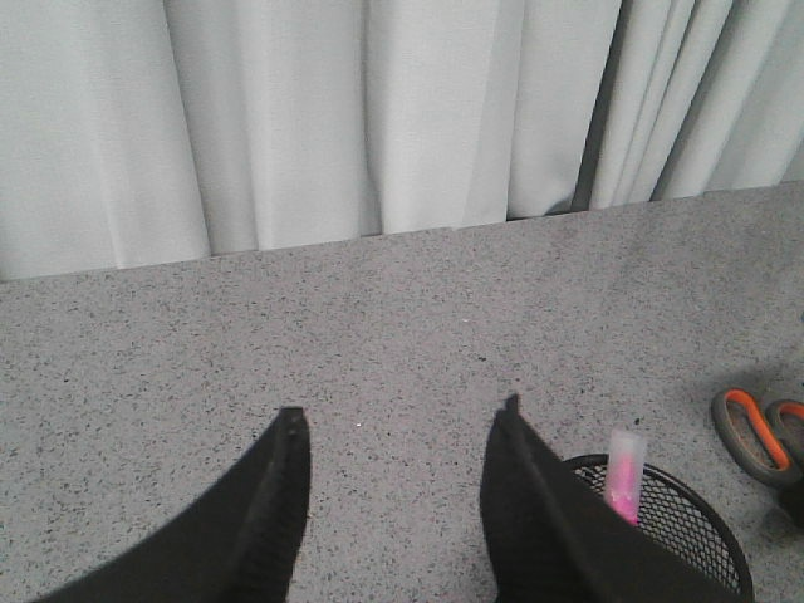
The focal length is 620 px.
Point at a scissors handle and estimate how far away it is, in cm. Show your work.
Location: (783, 474)
Edges: (721, 393), (782, 487)
Size in pixels = √((782 − 721)² + (487 − 393)²) = 112 px
True size ≈ 7.1 cm
Depth = focal length × true size / size in pixels = 620 × 7.1 / 112 = 39.3 cm
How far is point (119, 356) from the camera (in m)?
0.42
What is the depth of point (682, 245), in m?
0.60
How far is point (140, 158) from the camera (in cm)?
42.5
